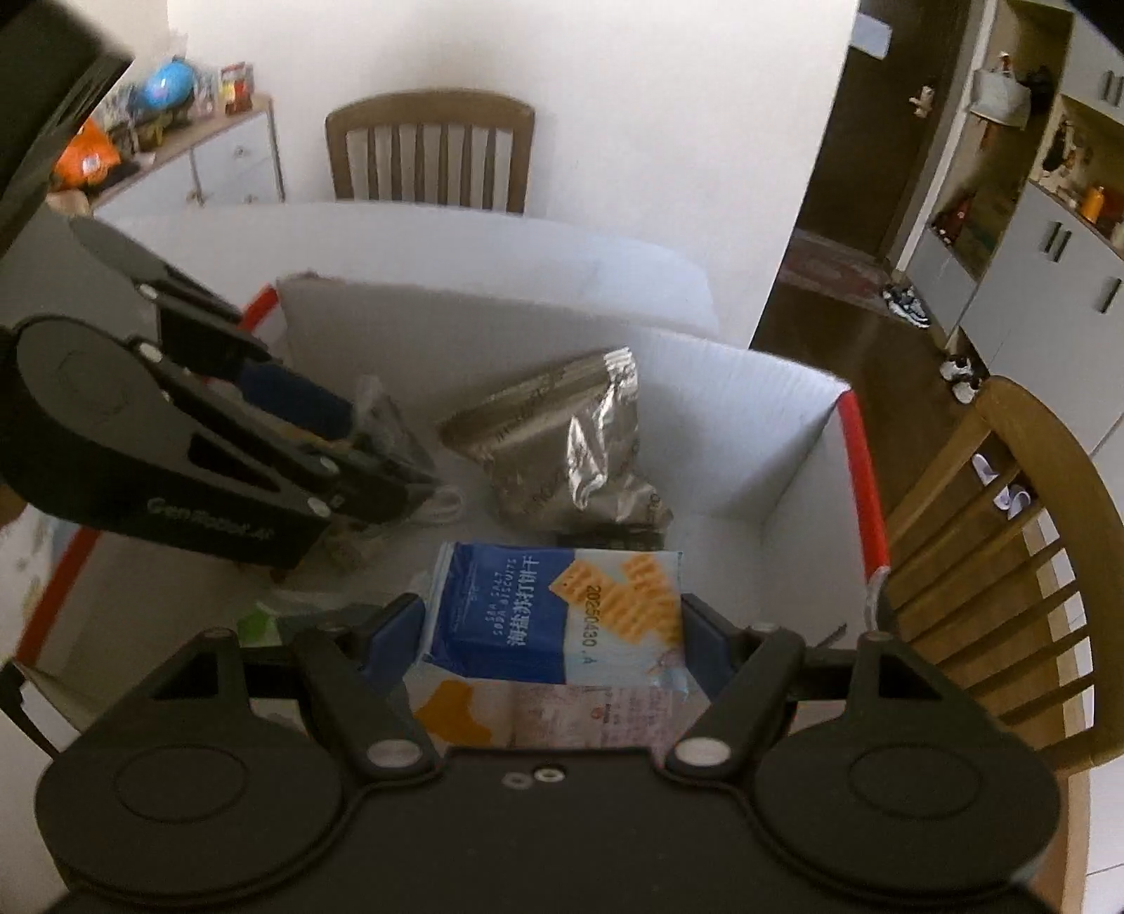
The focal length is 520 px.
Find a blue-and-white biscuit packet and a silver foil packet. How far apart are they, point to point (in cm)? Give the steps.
Blue-and-white biscuit packet: at (520, 614), depth ≈ 13.4 cm
Silver foil packet: at (556, 442), depth ≈ 22.9 cm
Difference across the image ≈ 5.3 cm
Depth difference = 22.9 - 13.4 = 9.5 cm
Straight-line distance = sqrt(difference across the image^2 + depth difference^2) = sqrt(5.3^2 + 9.5^2) = 10.9 cm
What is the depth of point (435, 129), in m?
0.942
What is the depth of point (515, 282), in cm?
42.3
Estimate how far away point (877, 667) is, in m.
0.069
